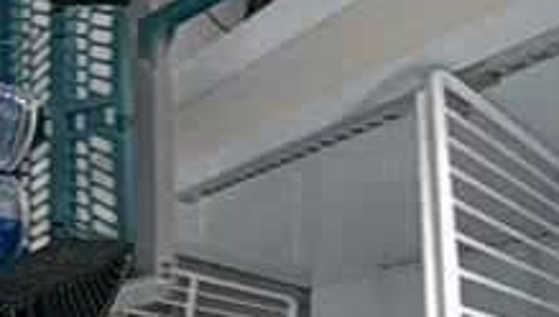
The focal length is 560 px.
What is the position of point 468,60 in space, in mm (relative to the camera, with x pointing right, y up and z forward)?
(100, 52, 284)

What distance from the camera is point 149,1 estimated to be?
0.234 metres

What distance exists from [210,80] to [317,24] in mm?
88

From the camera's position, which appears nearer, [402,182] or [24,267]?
[24,267]

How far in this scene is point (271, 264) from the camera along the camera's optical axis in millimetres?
669

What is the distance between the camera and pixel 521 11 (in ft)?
0.818

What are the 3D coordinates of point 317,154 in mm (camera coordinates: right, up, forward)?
(28, 3, 393)

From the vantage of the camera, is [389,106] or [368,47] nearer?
[368,47]

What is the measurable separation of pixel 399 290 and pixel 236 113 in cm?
40.2

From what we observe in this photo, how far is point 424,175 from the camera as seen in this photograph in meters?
0.260

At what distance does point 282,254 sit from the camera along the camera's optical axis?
63.0 cm

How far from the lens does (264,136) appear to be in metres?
0.372

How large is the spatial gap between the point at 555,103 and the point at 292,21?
0.535 feet

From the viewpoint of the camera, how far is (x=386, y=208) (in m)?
0.484

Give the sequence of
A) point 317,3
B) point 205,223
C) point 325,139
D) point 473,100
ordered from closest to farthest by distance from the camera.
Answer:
point 317,3 → point 473,100 → point 325,139 → point 205,223

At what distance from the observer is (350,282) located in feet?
2.373

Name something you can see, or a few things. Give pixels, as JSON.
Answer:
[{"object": "basket", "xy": [149, 121]}]

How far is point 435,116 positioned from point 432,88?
0.017 m
